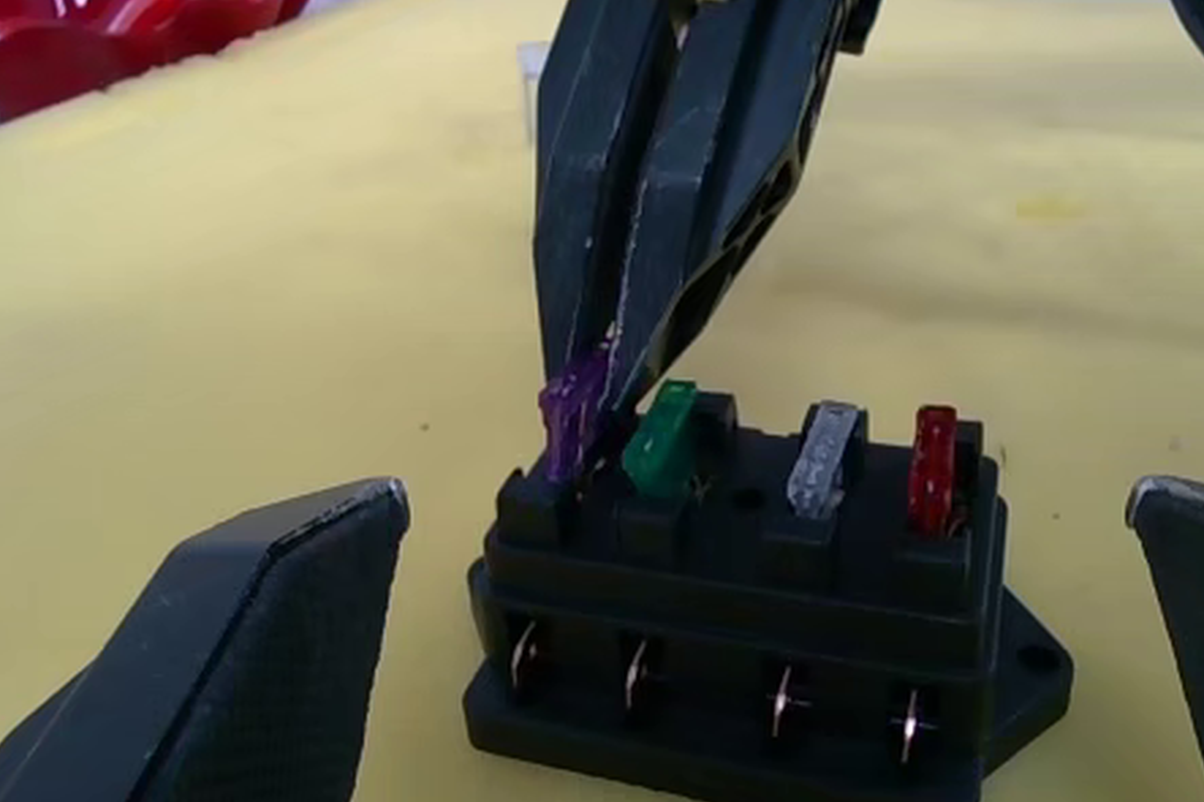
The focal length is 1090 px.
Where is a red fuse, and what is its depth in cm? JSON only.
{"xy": [936, 420], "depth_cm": 12.7}
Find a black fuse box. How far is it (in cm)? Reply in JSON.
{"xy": [718, 648], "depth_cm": 13.0}
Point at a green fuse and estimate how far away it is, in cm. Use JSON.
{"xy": [659, 452], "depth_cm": 13.0}
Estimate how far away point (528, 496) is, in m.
0.13
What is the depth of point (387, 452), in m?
0.19
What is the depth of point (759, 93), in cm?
13.1
